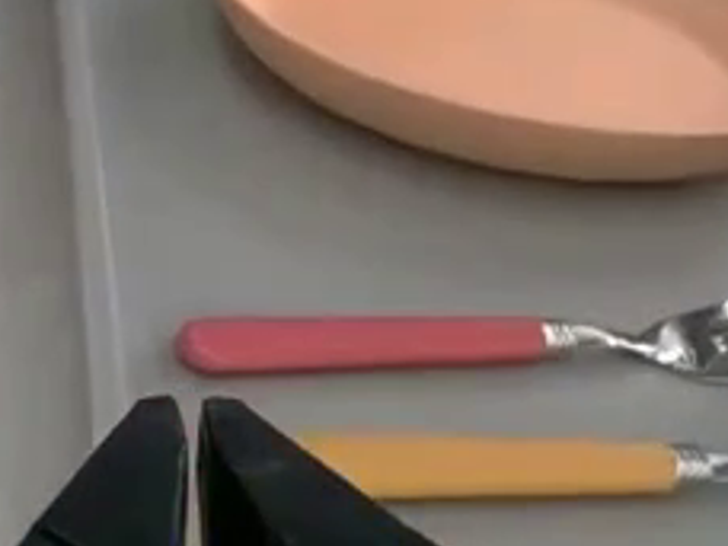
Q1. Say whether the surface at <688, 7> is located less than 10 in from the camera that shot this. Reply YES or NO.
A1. NO

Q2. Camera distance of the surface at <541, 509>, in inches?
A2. 10.3 in

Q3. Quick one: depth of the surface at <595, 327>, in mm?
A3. 307 mm

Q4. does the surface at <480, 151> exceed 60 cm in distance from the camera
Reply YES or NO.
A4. NO

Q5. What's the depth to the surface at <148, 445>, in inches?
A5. 3.6 in

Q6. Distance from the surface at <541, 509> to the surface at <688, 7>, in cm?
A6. 27.6 cm

